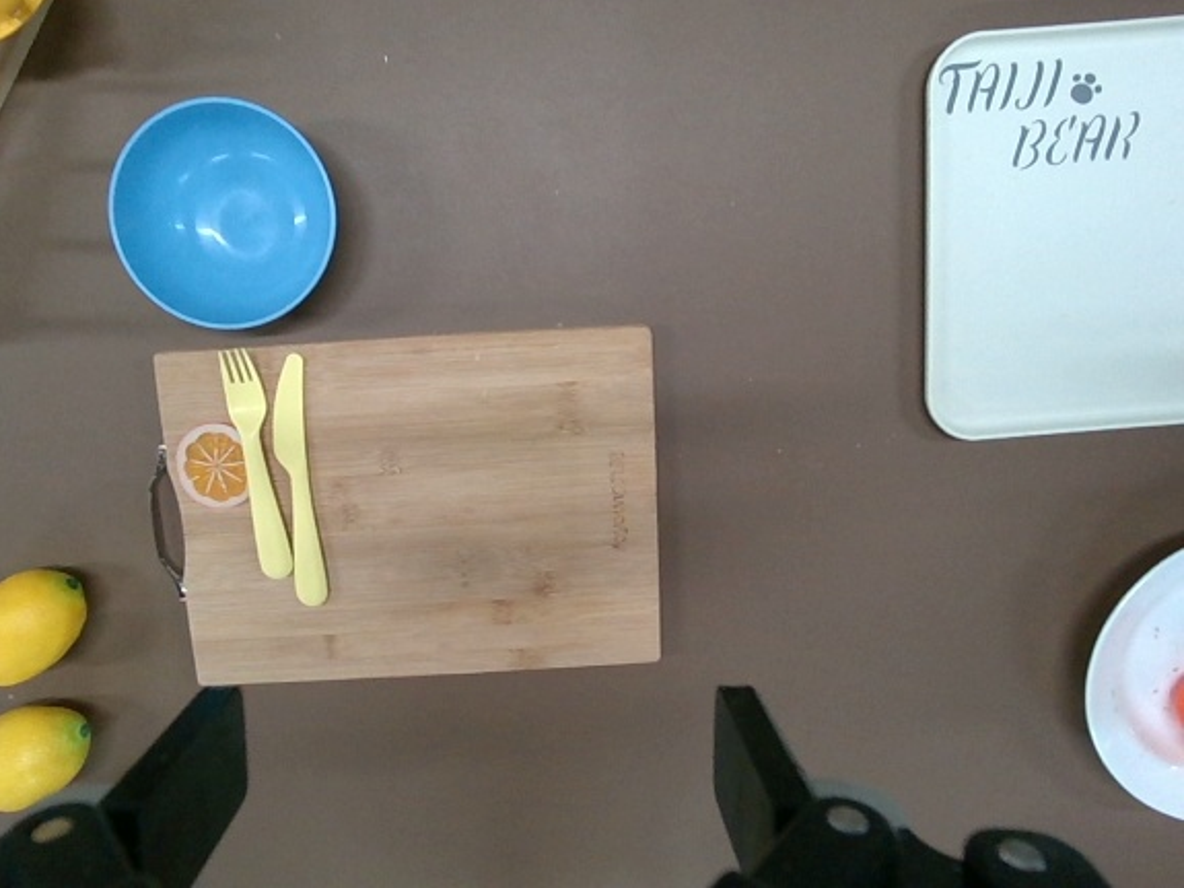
**Question:** If the image were rotated by two quarter turns, would the plate at x=1135, y=670 sit on the left or right? Answer in JSON.
**Answer:** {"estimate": "left"}

**Question:** Where should a text box go to avoid covering the orange at x=211, y=464, right or left? Answer in JSON.
**Answer:** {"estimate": "right"}

**Question:** Suppose the length of the orange at x=211, y=464 minus the length of the blue bowl at x=221, y=192 came out below zero. Must something have gone wrong? Answer in JSON.
**Answer:** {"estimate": "no"}

